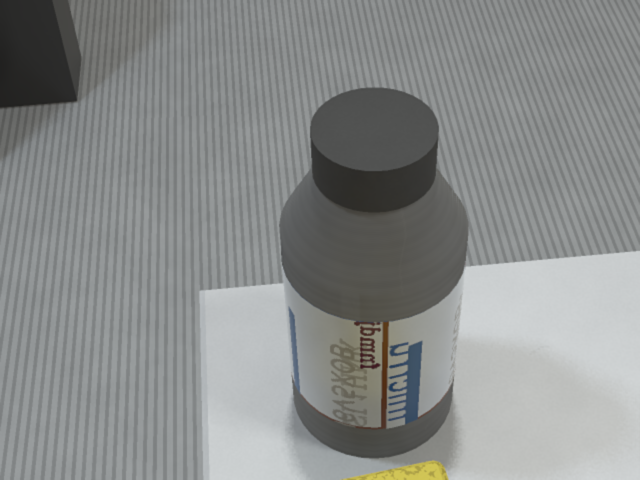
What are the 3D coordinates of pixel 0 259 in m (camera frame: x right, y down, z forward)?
(-0.409, 0.025, 1.369)

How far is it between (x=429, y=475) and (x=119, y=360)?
101.5 cm

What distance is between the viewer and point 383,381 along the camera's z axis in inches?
11.04

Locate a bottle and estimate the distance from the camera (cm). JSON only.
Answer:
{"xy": [373, 276], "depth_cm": 25.4}

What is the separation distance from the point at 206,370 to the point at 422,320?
0.09 m

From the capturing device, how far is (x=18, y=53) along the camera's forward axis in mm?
1513

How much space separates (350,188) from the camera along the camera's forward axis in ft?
0.80

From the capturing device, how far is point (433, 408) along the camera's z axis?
0.986ft

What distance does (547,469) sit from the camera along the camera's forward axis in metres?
0.30

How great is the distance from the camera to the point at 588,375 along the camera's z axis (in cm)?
32.5

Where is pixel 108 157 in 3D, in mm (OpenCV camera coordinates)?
(-296, -116, 1499)

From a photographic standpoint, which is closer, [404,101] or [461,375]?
[404,101]

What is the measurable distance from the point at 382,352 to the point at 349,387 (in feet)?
0.06

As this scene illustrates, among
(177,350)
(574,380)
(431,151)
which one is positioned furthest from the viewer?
(177,350)

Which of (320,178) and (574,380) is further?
(574,380)

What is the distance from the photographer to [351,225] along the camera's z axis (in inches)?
9.88

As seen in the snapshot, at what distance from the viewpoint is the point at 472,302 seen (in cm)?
34.6
